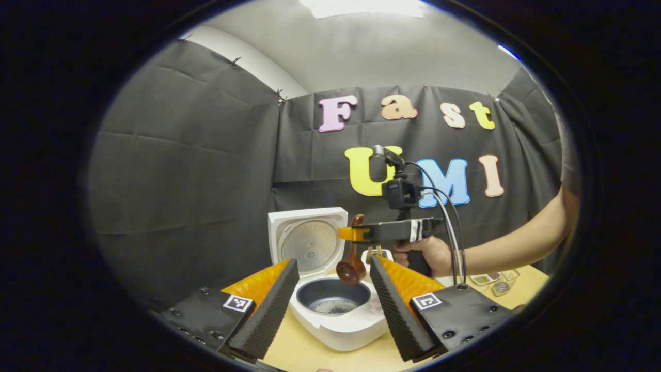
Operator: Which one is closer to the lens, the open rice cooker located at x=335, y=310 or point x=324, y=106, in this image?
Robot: open rice cooker located at x=335, y=310
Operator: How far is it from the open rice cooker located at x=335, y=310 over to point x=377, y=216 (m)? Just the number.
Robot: 0.647
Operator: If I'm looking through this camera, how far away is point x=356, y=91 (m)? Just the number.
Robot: 1.076
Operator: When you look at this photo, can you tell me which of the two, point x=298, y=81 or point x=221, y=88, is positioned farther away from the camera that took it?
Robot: point x=298, y=81
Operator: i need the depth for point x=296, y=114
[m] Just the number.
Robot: 1.180
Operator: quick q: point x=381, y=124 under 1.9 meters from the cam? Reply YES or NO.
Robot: YES.
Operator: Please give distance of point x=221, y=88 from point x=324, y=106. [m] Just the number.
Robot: 0.779
